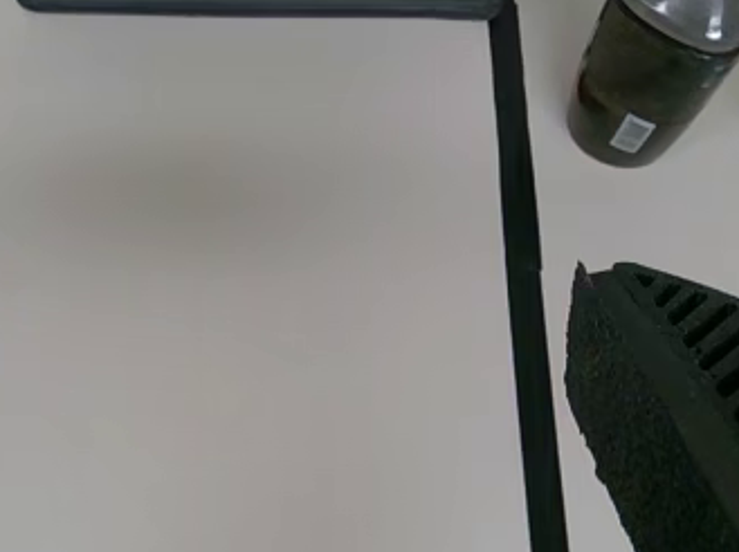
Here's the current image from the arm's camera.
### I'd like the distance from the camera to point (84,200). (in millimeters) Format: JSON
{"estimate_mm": 477}

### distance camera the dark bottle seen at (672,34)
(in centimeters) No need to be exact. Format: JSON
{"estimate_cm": 40}

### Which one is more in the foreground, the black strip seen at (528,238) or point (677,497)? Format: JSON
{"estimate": "point (677,497)"}

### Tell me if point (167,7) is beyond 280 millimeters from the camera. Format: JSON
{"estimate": true}

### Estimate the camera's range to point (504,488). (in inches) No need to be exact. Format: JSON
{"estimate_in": 17}

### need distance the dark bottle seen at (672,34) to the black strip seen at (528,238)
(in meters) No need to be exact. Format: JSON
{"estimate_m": 0.13}

